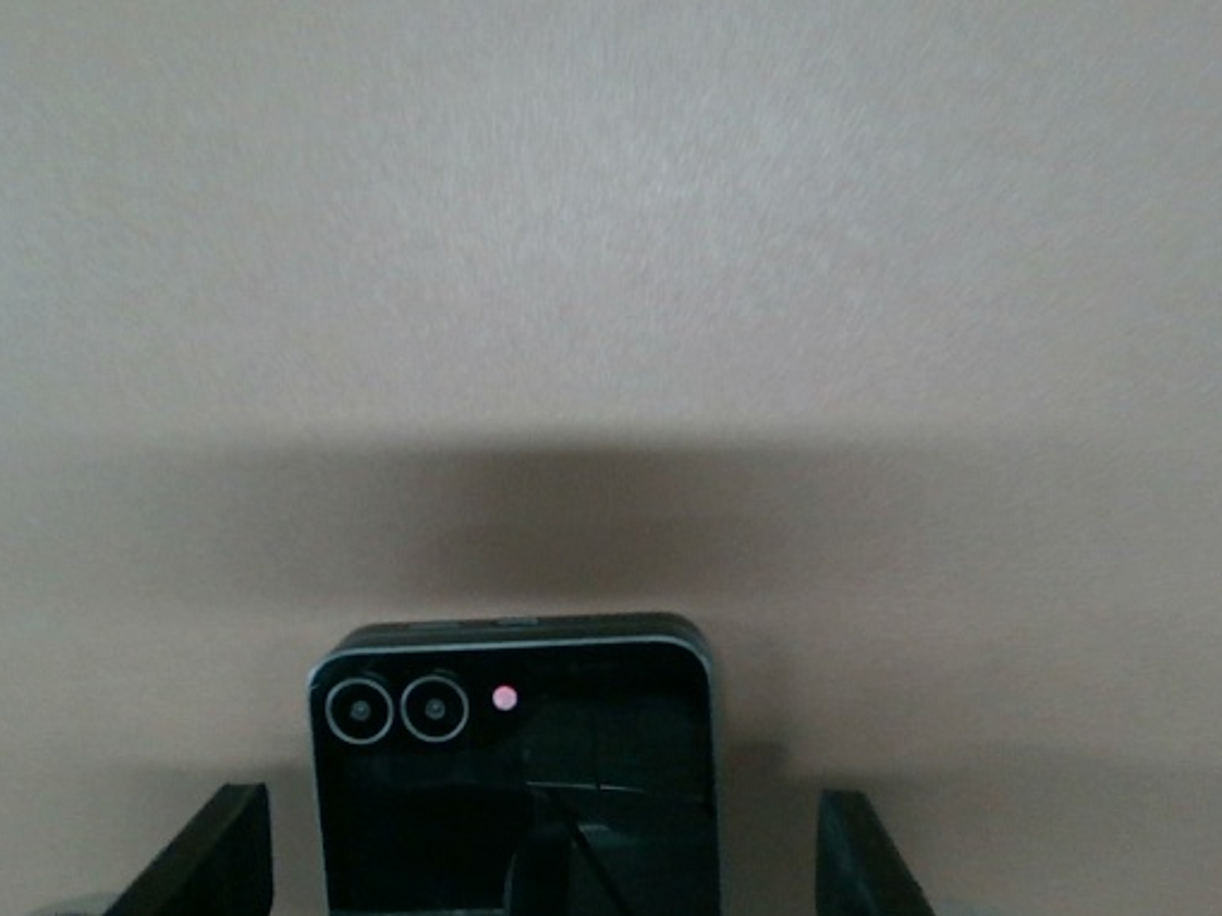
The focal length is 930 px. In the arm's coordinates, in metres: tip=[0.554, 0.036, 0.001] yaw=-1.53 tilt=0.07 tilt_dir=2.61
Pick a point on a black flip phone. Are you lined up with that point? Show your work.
Black flip phone: pixel (515, 766)
Where the gripper would land: (547, 810)
Offset right in the picture: about -0.002 m
Offset up in the picture: about 0.019 m
Picture right, in the arm's axes = (cos(yaw), sin(yaw)) = (cos(-1.53), sin(-1.53)) = (0.041, -0.999)
Picture up, in the arm's axes = (-sin(yaw), cos(yaw)) = (0.999, 0.041)
Move = offset right * picture right + offset up * picture up = -0.002 * (0.041, -0.999) + 0.019 * (0.999, 0.041) = (0.019, 0.003) m
Target = tip + move = (0.554, 0.036) + (0.019, 0.003) = (0.573, 0.039) m
Distance to move = sqrt(0.019^2 + 0.003^2) = 0.019 m
Lined up (within 0.02 m)? 0.019 < 0.02, so yes
